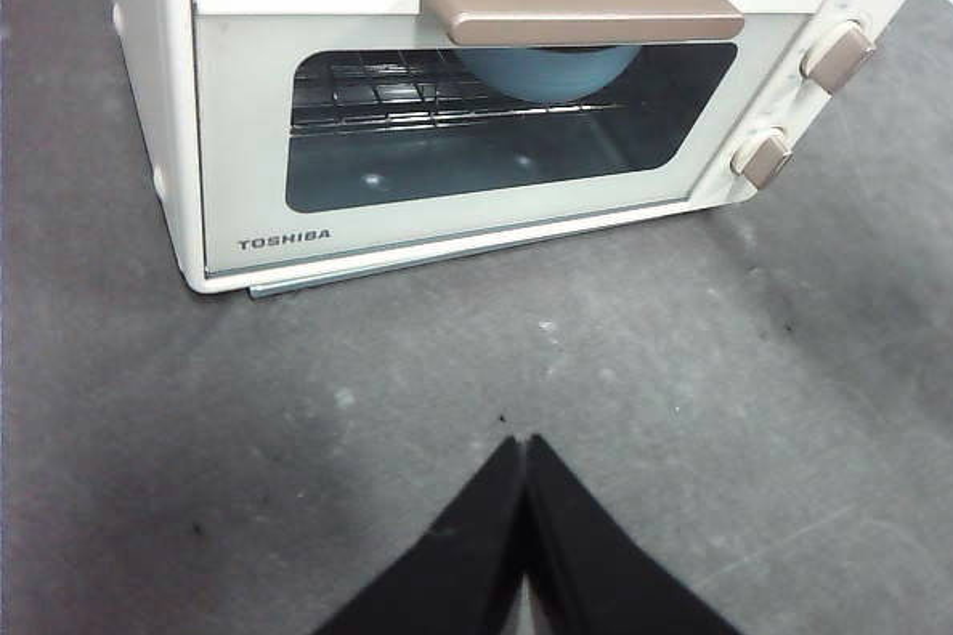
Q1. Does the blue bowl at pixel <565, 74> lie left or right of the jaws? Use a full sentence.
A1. Relative to my fingers, the blue bowl at pixel <565, 74> is on my right.

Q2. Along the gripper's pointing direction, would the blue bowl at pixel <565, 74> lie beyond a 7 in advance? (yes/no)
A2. yes

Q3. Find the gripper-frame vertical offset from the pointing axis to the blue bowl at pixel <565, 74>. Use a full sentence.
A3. For the arm to point straight at the blue bowl at pixel <565, 74>, its up/down shift in the end effector's frame is 1.6 in up.

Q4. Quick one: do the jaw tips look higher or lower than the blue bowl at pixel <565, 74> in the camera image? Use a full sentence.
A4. In the camera image, the jaw tips appear lower than the blue bowl at pixel <565, 74>.

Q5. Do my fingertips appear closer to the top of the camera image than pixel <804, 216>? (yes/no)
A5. No.

